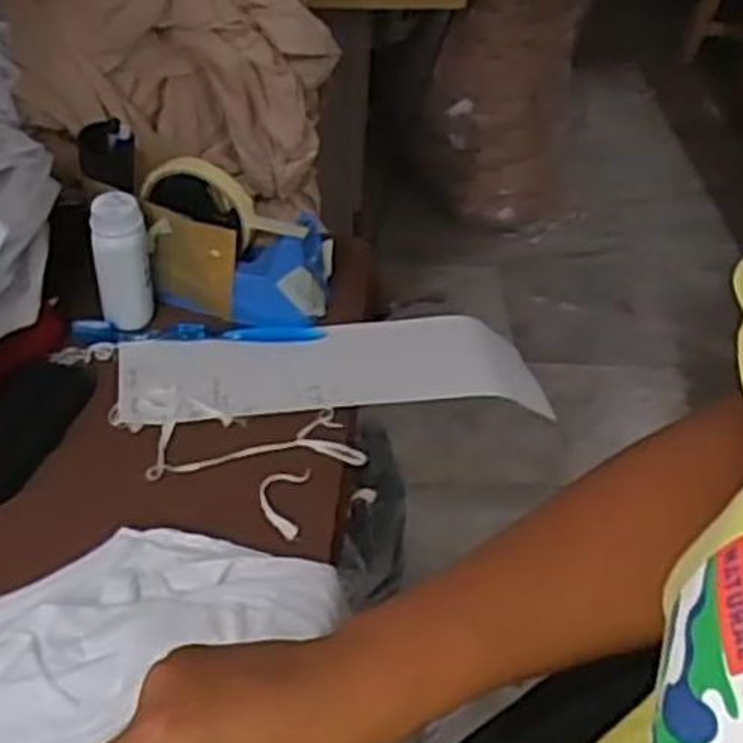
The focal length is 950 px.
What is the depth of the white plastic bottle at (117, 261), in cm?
66.2
